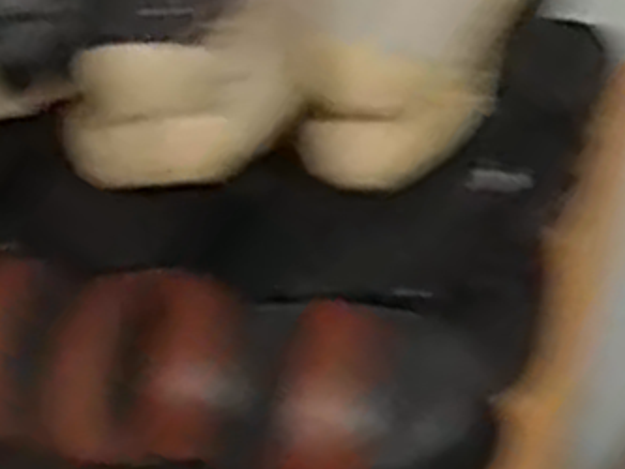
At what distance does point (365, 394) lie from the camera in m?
0.75

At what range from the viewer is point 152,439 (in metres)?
0.72

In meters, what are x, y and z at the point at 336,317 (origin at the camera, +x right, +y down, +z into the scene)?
(0.013, 0.044, 0.752)

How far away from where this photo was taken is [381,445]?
2.482 feet

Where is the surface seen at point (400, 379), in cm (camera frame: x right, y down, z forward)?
(4.7, 7.8, 76.7)

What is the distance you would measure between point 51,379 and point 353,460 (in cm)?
16.1

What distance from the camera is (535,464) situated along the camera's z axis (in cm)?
77.3

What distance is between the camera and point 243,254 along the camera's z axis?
0.86 m

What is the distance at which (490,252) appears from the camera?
34.96 inches

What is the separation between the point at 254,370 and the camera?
73.5 centimetres

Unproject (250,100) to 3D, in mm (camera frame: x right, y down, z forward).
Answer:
(-31, -68, 751)

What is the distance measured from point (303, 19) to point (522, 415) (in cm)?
24.3

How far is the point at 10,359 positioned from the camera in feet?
2.50

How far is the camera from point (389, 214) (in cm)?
86.9
